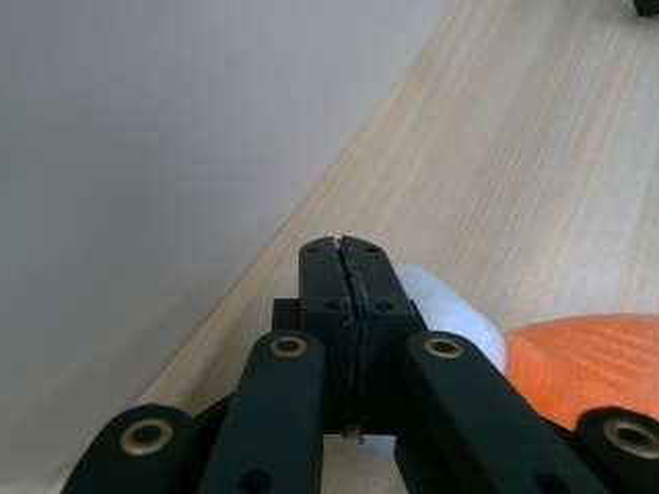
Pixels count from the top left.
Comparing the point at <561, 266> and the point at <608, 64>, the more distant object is the point at <608, 64>.
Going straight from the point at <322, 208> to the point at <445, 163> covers 0.054m.
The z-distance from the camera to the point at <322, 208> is 0.169m.
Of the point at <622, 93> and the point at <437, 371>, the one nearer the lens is the point at <437, 371>.
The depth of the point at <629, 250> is 0.164m.
